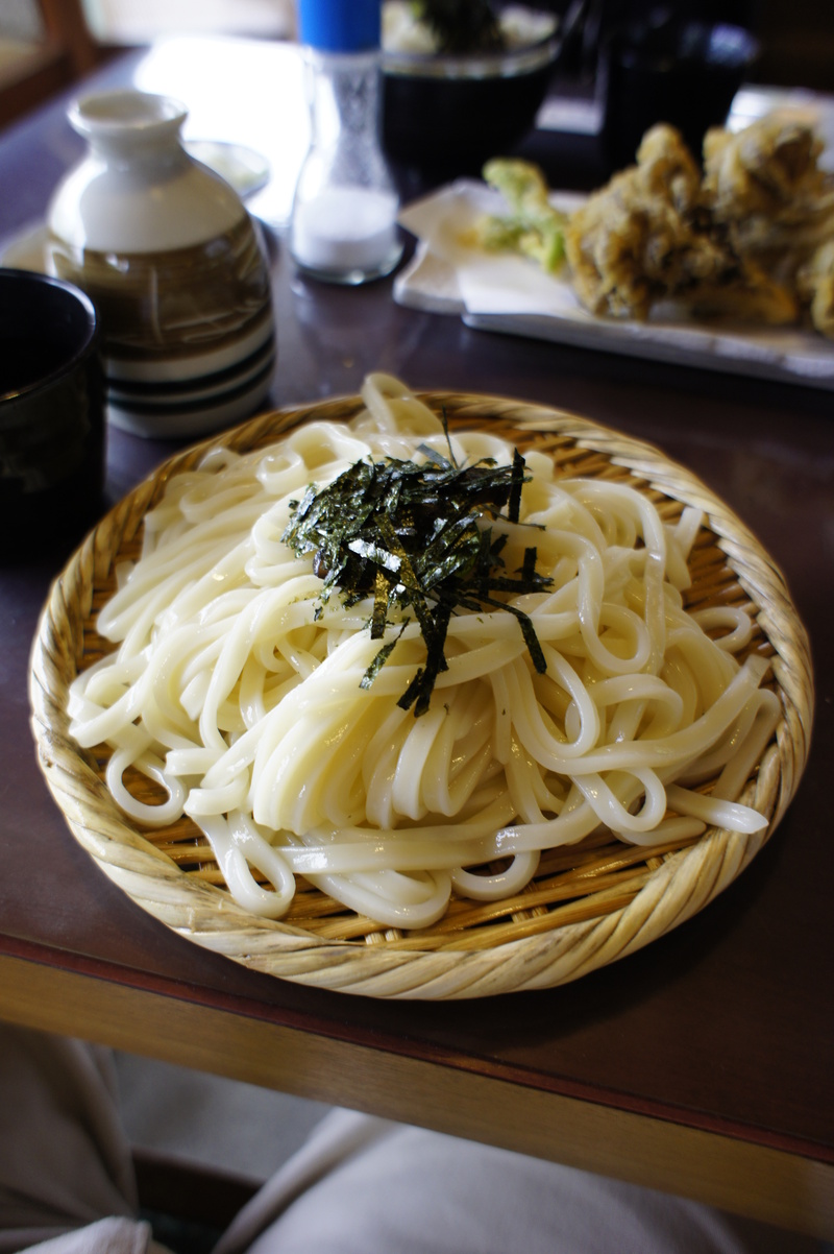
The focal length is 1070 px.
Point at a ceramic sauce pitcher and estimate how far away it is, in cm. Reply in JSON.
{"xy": [164, 270], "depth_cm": 38.9}
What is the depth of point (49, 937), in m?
0.29
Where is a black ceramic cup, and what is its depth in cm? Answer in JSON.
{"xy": [670, 79], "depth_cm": 56.8}
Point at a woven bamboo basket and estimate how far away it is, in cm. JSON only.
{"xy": [468, 938], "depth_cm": 27.1}
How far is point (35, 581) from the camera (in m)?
0.39
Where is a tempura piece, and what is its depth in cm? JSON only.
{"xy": [665, 244], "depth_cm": 47.1}
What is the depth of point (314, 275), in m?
0.57
